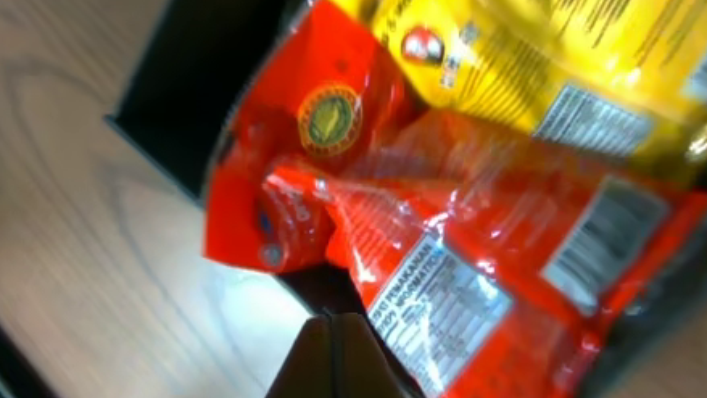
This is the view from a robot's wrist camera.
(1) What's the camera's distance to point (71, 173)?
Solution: 0.327 meters.
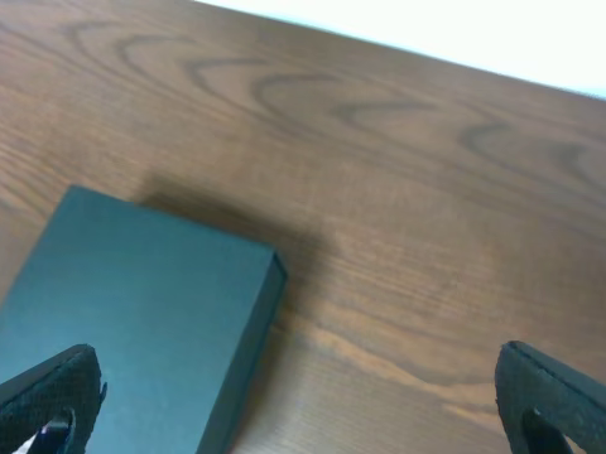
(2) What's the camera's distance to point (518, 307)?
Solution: 0.369 meters.
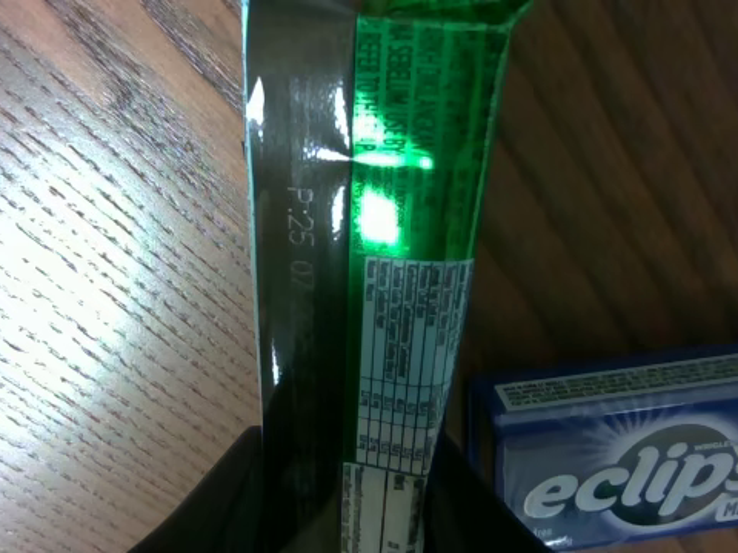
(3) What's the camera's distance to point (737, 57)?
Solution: 0.097 meters.
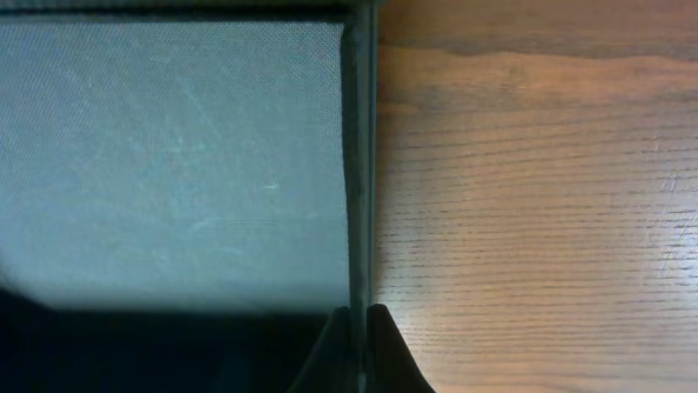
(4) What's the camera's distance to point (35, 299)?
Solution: 0.201 meters.
